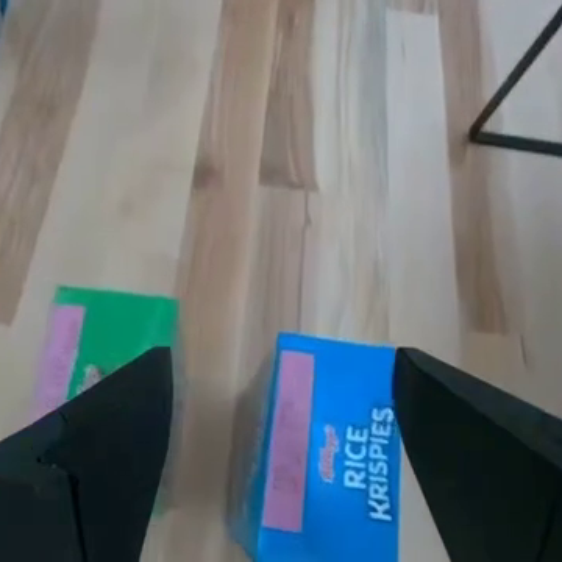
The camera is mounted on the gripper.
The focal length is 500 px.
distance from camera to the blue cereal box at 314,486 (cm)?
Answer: 15.1cm
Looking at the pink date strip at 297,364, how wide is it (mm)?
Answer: 12mm
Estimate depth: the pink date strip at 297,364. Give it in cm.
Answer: 16.5cm
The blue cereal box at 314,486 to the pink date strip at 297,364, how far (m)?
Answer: 0.037m
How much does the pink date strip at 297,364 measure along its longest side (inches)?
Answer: 2.1in
